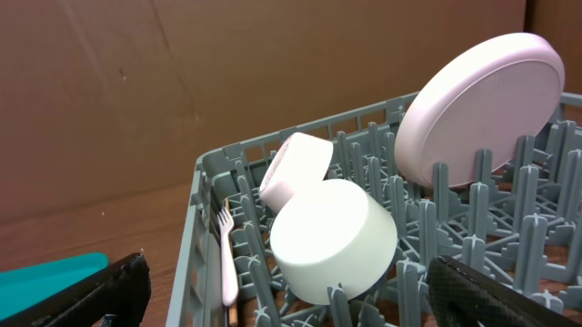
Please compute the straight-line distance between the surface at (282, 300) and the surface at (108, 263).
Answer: 284 millimeters
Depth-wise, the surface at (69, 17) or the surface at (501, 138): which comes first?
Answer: the surface at (501, 138)
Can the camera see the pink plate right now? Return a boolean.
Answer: true
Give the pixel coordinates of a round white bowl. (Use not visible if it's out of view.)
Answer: (332, 241)
